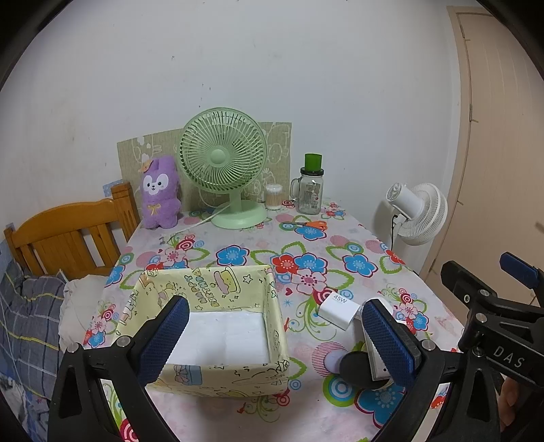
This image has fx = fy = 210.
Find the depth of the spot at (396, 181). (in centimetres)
Depth: 84.4 cm.
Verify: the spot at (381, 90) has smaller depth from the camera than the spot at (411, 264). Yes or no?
yes
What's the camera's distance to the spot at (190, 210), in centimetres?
Roughly 68.4 cm from the viewpoint.
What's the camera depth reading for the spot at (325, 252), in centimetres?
It's 47.7 cm away.
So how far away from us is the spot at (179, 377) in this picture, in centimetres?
I'd say 14.8 cm.
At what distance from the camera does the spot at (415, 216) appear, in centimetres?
The camera is 71.7 cm from the spot at (415, 216).
